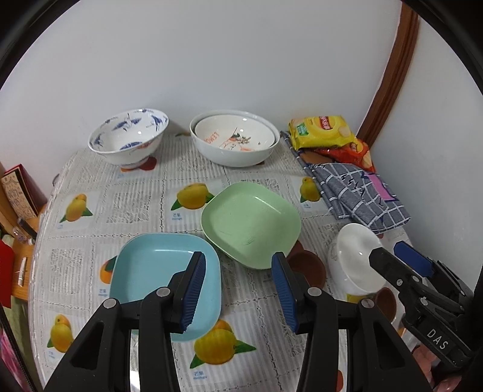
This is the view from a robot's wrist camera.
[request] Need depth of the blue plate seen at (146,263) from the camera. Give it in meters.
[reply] 0.23 meters
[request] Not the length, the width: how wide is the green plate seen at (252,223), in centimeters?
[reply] 15 centimeters
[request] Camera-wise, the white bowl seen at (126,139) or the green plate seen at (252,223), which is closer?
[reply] The green plate
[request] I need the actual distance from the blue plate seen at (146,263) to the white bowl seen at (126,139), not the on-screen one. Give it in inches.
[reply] 12 inches
